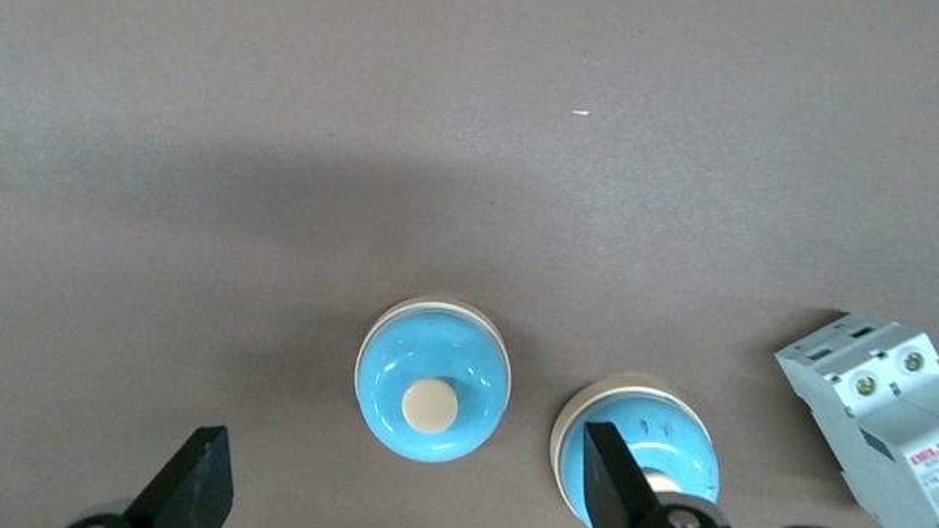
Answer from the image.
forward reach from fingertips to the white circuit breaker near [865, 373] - 3.8 cm
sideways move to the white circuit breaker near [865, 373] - 15.4 cm right
